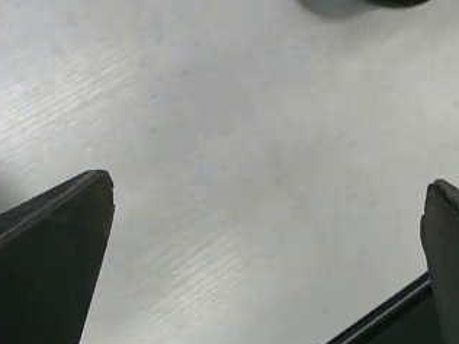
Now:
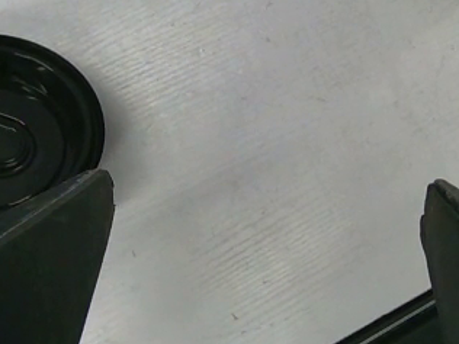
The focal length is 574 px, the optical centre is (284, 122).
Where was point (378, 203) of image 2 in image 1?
[266, 276]
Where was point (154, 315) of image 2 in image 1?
out of view
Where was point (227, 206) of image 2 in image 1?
[121, 292]
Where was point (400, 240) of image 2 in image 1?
[288, 307]
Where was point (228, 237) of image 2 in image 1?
[123, 321]
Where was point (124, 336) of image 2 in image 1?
out of view
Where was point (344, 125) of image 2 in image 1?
[230, 205]
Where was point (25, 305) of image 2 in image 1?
on the gripper
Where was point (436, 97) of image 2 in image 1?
[315, 173]
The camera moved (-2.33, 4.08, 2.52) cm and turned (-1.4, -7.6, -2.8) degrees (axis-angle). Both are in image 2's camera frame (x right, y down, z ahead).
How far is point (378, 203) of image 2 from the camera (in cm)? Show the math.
Match in image 1: (266, 276)
Lens distortion: small
Without the rotation = (266, 276) rotated by (1.4, 7.6, 2.8) degrees = (335, 262)
Parallax in y = 262 − 203 = 59 px
Pixels from centre = 262 − 122 = 140 px
Depth = (focal length × move down − pixels from centre × move ahead) / parallax = (574 × 4.08 − 140 × 2.52) / 59 = (2341.92 − 352.8) / 59 = 1989.12 / 59 = 33.7 cm
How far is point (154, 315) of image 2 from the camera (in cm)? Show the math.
Match in image 1: out of view, so can't triangulate
Depth ≈ 31.3 cm
